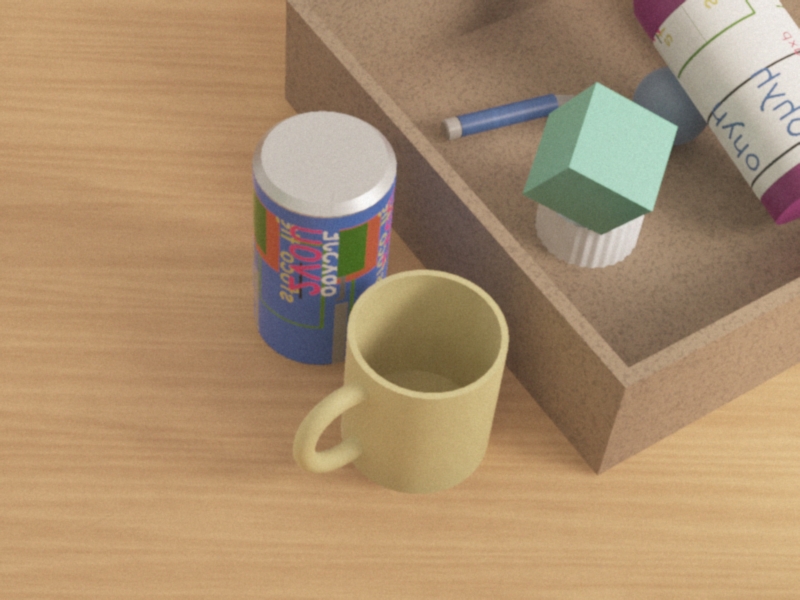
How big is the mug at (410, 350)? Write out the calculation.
Actual size: about 10.6 cm
Endpoints: (381, 485), (428, 270)
Size in pixels = sqrt((428 - 381)^2 + (485 - 270)^2) = 220 px
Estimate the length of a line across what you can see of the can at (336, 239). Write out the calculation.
Actual size: about 6.4 cm
Endpoints: (253, 239), (389, 239)
Size in pixels = 389 - 253 = 136 px
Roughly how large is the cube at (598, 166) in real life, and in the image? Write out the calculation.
Actual size: about 6.8 cm
Endpoints: (571, 219), (631, 102)
Size in pixels = sqrt((631 - 571)^2 + (219 - 102)^2) = 131 px
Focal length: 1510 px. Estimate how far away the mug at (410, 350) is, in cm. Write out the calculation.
Distance = focal length * actual size / size in pixels = 1510 * 10.6 / 220 = 72.8 cm
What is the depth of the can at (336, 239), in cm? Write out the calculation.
Distance = focal length * actual size / size in pixels = 1510 * 6.4 / 136 = 71.1 cm
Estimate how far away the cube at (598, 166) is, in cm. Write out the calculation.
Distance = focal length * actual size / size in pixels = 1510 * 6.8 / 131 = 78.4 cm
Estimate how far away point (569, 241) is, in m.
0.81
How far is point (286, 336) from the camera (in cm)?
74.8
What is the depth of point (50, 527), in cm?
69.9
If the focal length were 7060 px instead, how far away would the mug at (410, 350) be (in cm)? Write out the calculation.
Distance = focal length * actual size / size in pixels = 7060 * 10.6 / 220 = 340.2 cm
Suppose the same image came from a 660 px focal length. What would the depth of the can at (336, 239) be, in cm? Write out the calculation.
Distance = focal length * actual size / size in pixels = 660 * 6.4 / 136 = 31.1 cm
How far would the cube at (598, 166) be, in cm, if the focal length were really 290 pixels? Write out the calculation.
Distance = focal length * actual size / size in pixels = 290 * 6.8 / 131 = 15.1 cm
